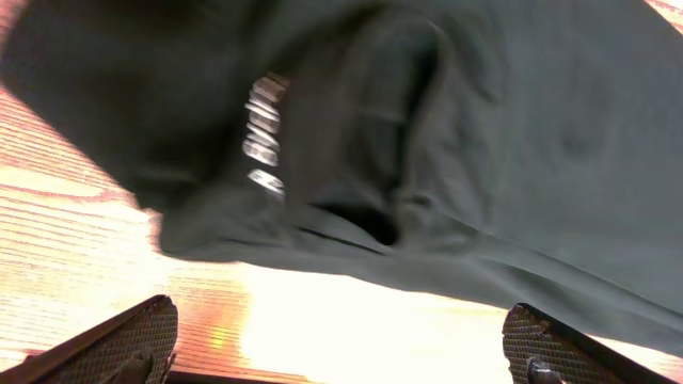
viewer distance to the surface at <35, 128> (mm): 177
the surface at <35, 318> distance from lens (mm): 268
Euclidean distance the surface at <666, 254> to the surface at <445, 83> (mm): 234
